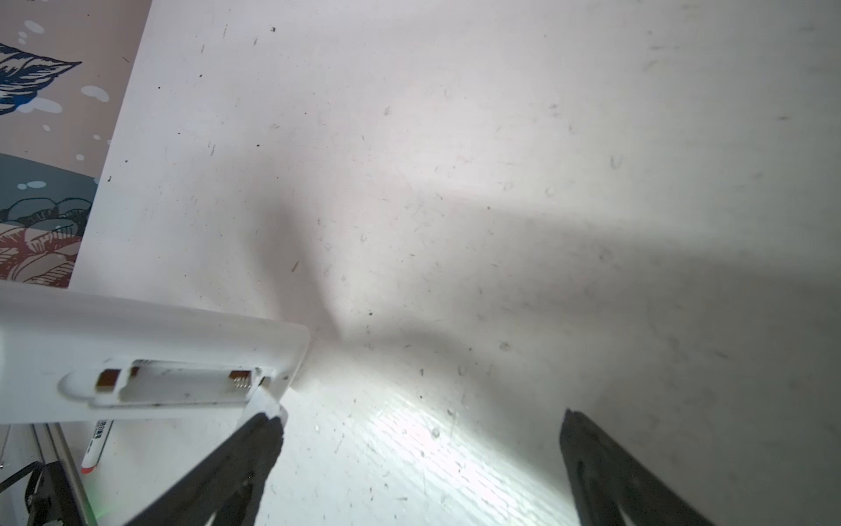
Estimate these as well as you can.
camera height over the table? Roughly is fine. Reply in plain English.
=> The lens's height over the table is 13 centimeters.
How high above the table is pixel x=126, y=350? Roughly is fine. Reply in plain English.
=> Pixel x=126, y=350 is 8 centimeters above the table.
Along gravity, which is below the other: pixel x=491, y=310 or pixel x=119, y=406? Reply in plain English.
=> Of pixel x=491, y=310 and pixel x=119, y=406, pixel x=491, y=310 is lower.
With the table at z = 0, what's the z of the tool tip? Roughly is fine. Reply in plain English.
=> The tool tip's height over the table is 4 centimeters.
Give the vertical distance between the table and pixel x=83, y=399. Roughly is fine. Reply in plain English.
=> Pixel x=83, y=399 is 9 centimeters above the table.
